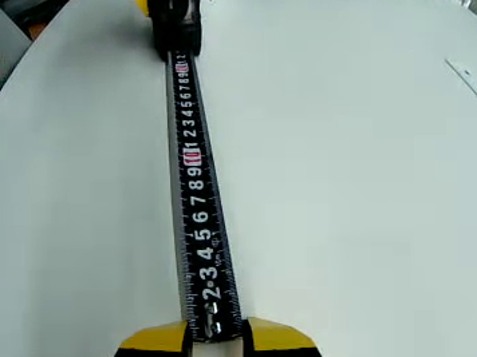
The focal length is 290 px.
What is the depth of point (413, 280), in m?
0.13
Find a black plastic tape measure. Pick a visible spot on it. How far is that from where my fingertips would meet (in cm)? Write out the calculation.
Where the fingertips would meet: pixel (218, 318), depth ≈ 12.5 cm
Black plastic tape measure: pixel (209, 296), depth ≈ 11.5 cm
Ahead = object depth - fingertip depth = 11.5 - 12.5 = -1.0 cm
Right of the fingertips ≈ -0.4 cm
Down from the fingertips ≈ -1.6 cm
Distance = √(ahead² + right² + down²) = √((-1.0)² + (-0.4)² + (-1.6)²) = 1.9 cm
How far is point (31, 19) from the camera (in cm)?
91.8
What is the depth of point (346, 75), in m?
0.22
